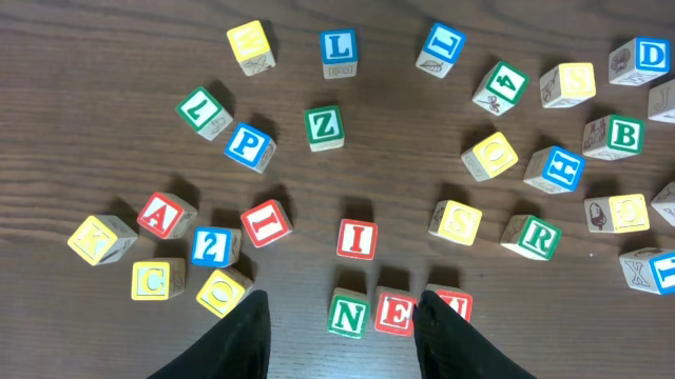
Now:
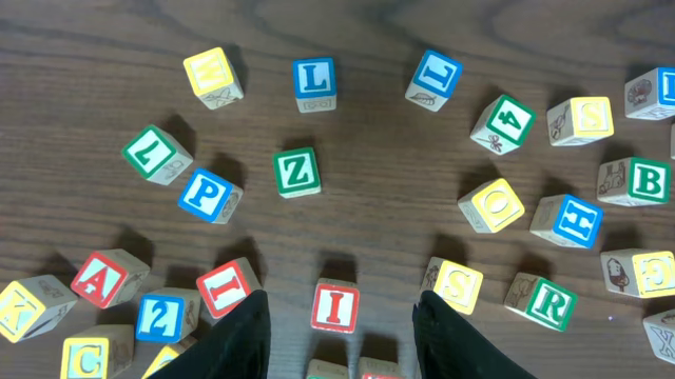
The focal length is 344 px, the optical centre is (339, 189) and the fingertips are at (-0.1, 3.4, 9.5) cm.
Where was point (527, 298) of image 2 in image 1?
[519, 233]
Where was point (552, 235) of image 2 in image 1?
[541, 181]
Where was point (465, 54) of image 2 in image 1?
[469, 27]
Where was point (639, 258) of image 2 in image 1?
[615, 200]
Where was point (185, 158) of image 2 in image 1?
[227, 116]
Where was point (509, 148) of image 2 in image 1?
[506, 108]
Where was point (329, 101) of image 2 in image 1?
[351, 67]
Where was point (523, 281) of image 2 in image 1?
[516, 221]
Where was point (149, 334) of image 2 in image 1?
[202, 260]
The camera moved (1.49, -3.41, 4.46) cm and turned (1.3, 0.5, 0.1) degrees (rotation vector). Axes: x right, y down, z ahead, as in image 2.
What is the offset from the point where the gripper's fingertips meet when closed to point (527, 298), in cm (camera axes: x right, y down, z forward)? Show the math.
Match in image 1: (519, 233)
Lens distortion: small
Without the rotation = (519, 233) rotated by (-1.3, -0.5, -0.1) degrees = (516, 240)
Parallax in y = 240 − 298 = -58 px
Pixels from centre = 240 − 189 = 51 px
Depth = (focal length × move down − pixels from centre × move ahead) / parallax = (344 × (-3.41) − 51 × 4.46) / (-58) = (-1173.04 − 227.46) / (-58) = -1400.5 / (-58) = 24.1 cm
Right of the camera = (x − centre x) × depth / focal length = (527 − 339) × 24.1 / 344 = 13.2 cm
Down from the camera = (y − centre y) × depth / focal length = (298 − 189) × 24.1 / 344 = 7.6 cm
Offset = (right, down, depth) − fingertips = (13.2, 7.6, 24.1) − (-0.1, 3.4, 9.5) = (13.3, 4.2, 14.6) cm
Is that point where the fingertips would close? no
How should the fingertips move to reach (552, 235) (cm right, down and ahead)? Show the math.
Match in image 1: (541, 181)
Lens distortion: small
Without the rotation = (541, 181) rotated by (-1.3, -0.5, -0.1) degrees = (537, 188)
Parallax in y = 188 − 235 = -47 px
Pixels from centre = 188 − 189 = -1 px
Depth = (focal length × move down − pixels from centre × move ahead) / parallax = (344 × (-3.41) − (-1) × 4.46) / (-47) = (-1173.04 − (-4.46)) / (-47) = -1168.58 / (-47) = 24.9 cm
Right of the camera = (x − centre x) × depth / focal length = (552 − 339) × 24.9 / 344 = 15.4 cm
Down from the camera = (y − centre y) × depth / focal length = (235 − 189) × 24.9 / 344 = 3.3 cm
Offset = (right, down, depth) − fingertips = (15.4, 3.3, 24.9) − (-0.1, 3.4, 9.5) = (15.5, -0.1, 15.4) cm
Is that point where the fingertips would close? no
